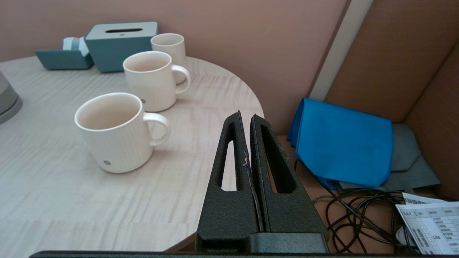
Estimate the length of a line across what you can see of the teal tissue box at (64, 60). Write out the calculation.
True size ≈ 5.2 cm
Edges: (64, 50), (64, 69)
Apparent size = 69 - 50 = 19 px
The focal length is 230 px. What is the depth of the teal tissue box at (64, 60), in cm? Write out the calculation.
Distance = focal length × true size / apparent size = 230 × 5.2 / 19 = 62.9 cm
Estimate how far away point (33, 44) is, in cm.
69.4
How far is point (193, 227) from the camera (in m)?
0.306
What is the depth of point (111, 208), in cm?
32.5
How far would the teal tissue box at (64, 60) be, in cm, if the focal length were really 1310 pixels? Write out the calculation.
Distance = focal length × true size / apparent size = 1310 × 5.2 / 19 = 358.5 cm
